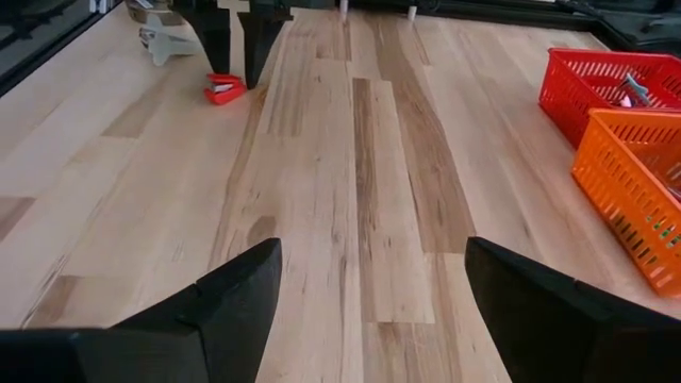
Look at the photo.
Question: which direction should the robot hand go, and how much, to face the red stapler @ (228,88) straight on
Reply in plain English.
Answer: You'd go 0.13 metres left and 0.03 metres up.

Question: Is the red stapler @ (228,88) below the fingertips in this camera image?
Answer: No.

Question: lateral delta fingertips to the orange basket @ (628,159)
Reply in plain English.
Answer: 0.19 metres right, roughly.

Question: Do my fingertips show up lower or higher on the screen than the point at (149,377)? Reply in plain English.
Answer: The fingertips are higher in the image.

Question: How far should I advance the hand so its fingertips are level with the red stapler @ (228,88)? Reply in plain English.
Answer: Still 0.25 metres.

